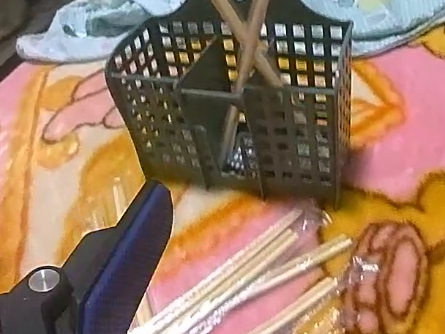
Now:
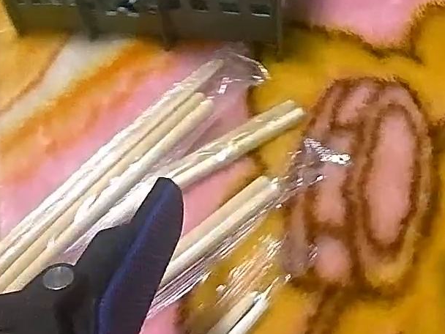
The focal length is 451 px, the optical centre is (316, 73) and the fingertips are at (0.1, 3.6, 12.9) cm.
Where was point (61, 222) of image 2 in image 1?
[202, 304]
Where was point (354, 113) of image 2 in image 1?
[381, 242]
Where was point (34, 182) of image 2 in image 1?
[176, 279]
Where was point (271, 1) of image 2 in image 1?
[333, 176]
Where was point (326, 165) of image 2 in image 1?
[365, 271]
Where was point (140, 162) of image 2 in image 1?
[253, 271]
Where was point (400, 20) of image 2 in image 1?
[411, 184]
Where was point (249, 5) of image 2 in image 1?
[319, 177]
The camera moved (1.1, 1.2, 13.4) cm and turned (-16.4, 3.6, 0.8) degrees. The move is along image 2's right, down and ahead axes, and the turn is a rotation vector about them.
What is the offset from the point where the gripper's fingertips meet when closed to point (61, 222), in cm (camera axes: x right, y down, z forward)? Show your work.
In image 1: (202, 304)
Lens distortion: too large to triangulate
Depth ≈ 15.0 cm
Right of the camera ≈ -10.1 cm
Down from the camera ≈ 5.9 cm
Offset = (right, down, depth) - fingertips = (-10.1, 5.9, 15.0) - (0.1, 3.6, 12.9) = (-10.2, 2.3, 2.1) cm
Would closing now pinch that exact spot? no
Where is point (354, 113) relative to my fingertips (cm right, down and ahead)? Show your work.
In image 1: (381, 242)
Lens distortion: too large to triangulate
Depth ≈ 18.8 cm
Right of the camera = (x - centre x) · depth / focal length = (354 - 316) · 18.8 / 451 = 1.6 cm
Down from the camera = (y - centre y) · depth / focal length = (113 - 73) · 18.8 / 451 = 1.7 cm
Offset = (right, down, depth) - fingertips = (1.6, 1.7, 18.8) - (0.1, 3.6, 12.9) = (1.5, -1.9, 5.9) cm
Would closing now pinch that exact spot? no
